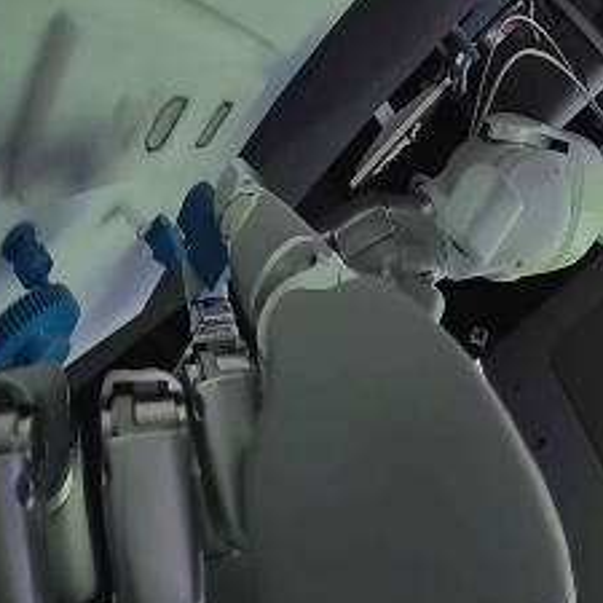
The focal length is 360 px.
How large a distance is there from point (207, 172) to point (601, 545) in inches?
77.82

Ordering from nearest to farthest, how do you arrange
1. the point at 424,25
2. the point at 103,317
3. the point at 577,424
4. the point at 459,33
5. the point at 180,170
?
the point at 180,170 < the point at 103,317 < the point at 424,25 < the point at 459,33 < the point at 577,424

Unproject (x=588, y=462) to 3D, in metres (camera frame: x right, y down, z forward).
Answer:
(1.559, 0.667, 1.513)

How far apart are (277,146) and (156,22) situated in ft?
0.759

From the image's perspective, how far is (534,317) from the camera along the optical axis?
267.9 cm

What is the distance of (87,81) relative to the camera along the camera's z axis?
8.6 centimetres

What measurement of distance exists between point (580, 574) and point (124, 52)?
78.40 inches

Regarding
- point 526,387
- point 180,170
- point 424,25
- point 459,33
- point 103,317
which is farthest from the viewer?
point 526,387

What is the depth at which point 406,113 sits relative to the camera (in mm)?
1443

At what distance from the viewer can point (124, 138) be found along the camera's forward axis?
117 mm

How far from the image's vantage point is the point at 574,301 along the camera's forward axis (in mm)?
2382

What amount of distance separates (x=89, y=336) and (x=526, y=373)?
281.6cm

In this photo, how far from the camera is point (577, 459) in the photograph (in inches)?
62.05

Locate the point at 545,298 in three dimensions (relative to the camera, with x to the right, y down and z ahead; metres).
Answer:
(2.128, -0.048, 2.745)

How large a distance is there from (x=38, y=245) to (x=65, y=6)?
7.1 centimetres

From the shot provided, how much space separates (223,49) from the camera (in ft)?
0.425

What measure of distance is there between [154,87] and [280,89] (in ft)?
0.408

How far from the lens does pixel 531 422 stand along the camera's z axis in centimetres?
202.1

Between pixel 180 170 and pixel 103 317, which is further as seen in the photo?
pixel 103 317

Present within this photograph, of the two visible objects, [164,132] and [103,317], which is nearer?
[164,132]

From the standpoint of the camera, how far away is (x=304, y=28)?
0.163 m

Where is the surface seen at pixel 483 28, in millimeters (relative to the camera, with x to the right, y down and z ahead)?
(615, -751, 1015)
